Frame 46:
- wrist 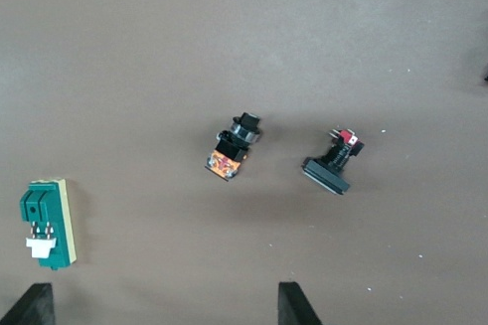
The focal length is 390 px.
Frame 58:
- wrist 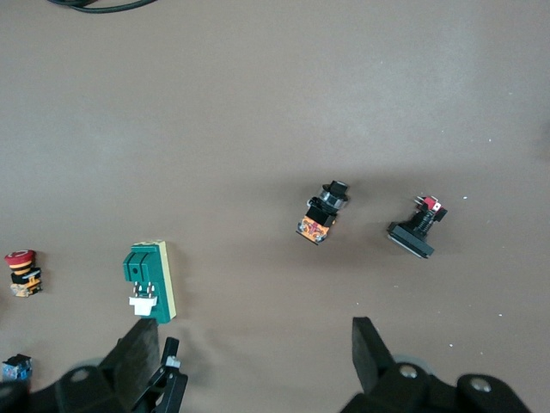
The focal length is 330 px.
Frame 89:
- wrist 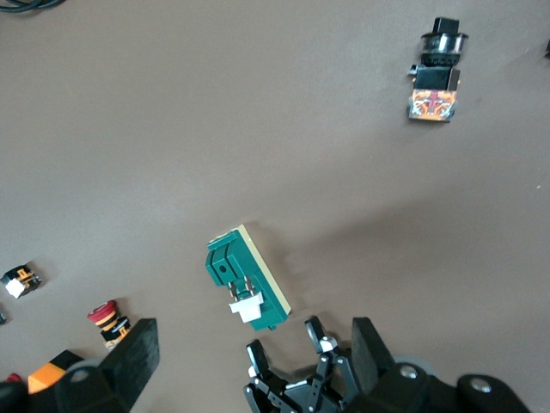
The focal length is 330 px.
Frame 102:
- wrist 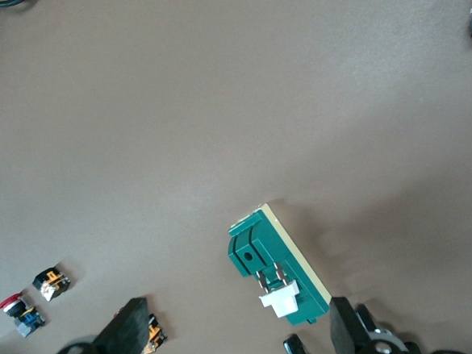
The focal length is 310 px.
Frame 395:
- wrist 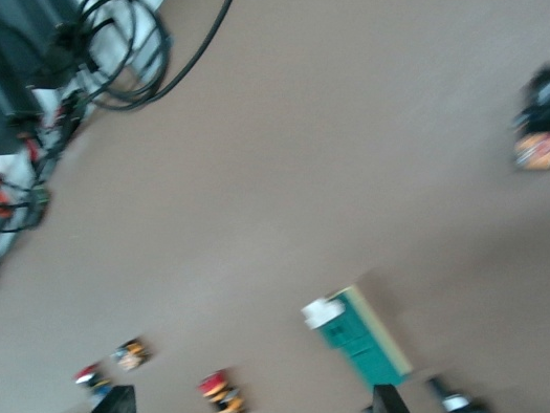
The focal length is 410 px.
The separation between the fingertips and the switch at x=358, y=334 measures twenty-nine centimetres.
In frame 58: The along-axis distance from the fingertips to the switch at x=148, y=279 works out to twenty-nine centimetres.
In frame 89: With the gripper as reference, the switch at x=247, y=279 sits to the left.
